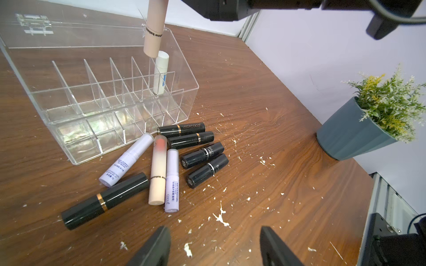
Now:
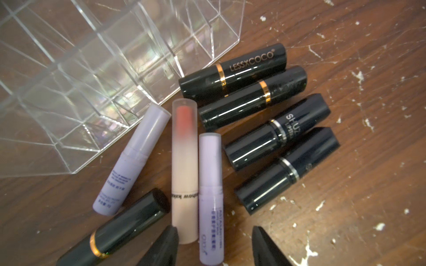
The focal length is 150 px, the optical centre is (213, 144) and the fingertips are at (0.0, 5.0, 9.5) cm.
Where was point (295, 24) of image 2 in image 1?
[210, 118]
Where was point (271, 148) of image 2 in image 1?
[202, 159]
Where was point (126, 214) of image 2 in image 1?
[128, 181]
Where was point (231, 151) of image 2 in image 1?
[185, 157]
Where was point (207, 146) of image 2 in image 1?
[172, 154]
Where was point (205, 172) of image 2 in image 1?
[170, 165]
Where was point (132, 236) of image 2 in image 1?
[128, 196]
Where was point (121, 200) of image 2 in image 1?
[119, 177]
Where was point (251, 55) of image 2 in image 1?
[191, 124]
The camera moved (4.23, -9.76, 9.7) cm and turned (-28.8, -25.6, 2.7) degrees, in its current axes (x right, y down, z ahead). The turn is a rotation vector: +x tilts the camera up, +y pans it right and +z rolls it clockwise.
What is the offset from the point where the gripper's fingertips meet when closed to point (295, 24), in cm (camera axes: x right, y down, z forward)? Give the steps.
Same point in image 1: (210, 118)
Lens distortion: small
Without the rotation = (210, 118) rotated by (28.8, 25.6, -2.7) degrees = (288, 11)
Disparity in y = 11 − 24 = -13 px
Pixels from centre = 11 − 144 = -133 px
Depth = (focal length × move down − pixels from centre × move ahead) ÷ disparity = (150 × (-9.76) − (-133) × 9.7) ÷ (-13) = (-1464 − (-1290.1)) ÷ (-13) = -173.9 ÷ (-13) = 13.4 cm
Right of the camera ≈ 7.4 cm
Down from the camera ≈ -10.0 cm
From the fingertips = (right, down, depth) − fingertips = (7.4, -10.0, 13.4) − (0.0, 5.0, 9.5) = (7.4, -15.0, 3.9) cm
Between the fingers? no
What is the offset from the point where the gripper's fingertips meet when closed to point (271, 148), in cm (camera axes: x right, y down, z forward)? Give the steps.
Same point in image 1: (202, 159)
Lens distortion: small
Without the rotation = (202, 159) rotated by (28.8, 25.6, -2.7) degrees = (274, 75)
Disparity in y = 75 − 148 = -73 px
Pixels from centre = 75 − 144 = -69 px
Depth = (focal length × move down − pixels from centre × move ahead) ÷ disparity = (150 × (-9.76) − (-69) × 9.7) ÷ (-73) = (-1464 − (-669.3)) ÷ (-73) = -794.7 ÷ (-73) = 10.9 cm
Right of the camera = (x − centre x) × depth ÷ focal length = (271 − 213) × 10.9 ÷ 150 = 4.2 cm
Down from the camera = (y − centre y) × depth ÷ focal length = (148 − 144) × 10.9 ÷ 150 = 0.3 cm
From the fingertips = (right, down, depth) − fingertips = (4.2, 0.3, 10.9) − (0.0, 5.0, 9.5) = (4.2, -4.7, 1.4) cm
Between the fingers? no
